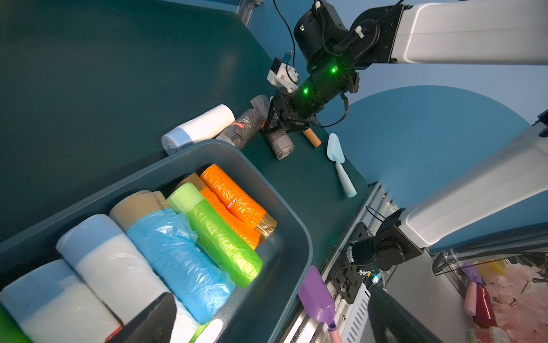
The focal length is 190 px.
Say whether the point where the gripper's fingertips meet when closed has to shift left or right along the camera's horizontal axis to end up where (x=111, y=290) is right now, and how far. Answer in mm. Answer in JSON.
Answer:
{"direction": "left", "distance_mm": 143}

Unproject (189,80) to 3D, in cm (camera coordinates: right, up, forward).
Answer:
(-17.9, 21.5, 42.4)

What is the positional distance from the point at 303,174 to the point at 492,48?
342mm

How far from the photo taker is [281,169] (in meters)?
0.456

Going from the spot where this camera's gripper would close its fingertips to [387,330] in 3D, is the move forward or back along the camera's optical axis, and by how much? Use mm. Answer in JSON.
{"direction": "back", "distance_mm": 17}

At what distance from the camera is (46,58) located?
29.8 cm

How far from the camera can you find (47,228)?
0.176 metres

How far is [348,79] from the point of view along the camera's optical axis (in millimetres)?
308

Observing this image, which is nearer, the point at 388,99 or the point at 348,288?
the point at 348,288

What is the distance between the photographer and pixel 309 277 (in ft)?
1.178

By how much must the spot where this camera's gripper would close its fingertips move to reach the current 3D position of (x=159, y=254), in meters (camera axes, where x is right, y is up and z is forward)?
(-0.115, -0.016, 0.104)

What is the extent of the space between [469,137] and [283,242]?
0.535 m

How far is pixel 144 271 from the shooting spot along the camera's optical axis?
190 millimetres

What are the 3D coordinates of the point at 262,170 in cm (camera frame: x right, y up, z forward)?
(-1.8, 2.8, 42.4)

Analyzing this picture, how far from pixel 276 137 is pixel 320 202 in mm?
183

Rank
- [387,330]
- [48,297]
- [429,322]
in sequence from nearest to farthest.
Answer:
[387,330], [48,297], [429,322]

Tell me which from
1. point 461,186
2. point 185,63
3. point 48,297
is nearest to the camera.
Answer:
point 48,297

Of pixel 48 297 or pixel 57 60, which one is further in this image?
pixel 57 60

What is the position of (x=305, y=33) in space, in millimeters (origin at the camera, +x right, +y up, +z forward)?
(59, 237, 322)

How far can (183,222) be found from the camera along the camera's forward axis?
0.222m

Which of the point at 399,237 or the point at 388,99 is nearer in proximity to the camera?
the point at 399,237

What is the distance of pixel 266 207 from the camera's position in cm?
35.0

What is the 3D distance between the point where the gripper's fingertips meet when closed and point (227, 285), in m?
0.143

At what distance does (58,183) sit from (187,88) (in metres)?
0.270

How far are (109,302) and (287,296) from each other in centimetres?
19.8

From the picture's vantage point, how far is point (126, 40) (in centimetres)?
38.5

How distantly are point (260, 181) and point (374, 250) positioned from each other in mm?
264
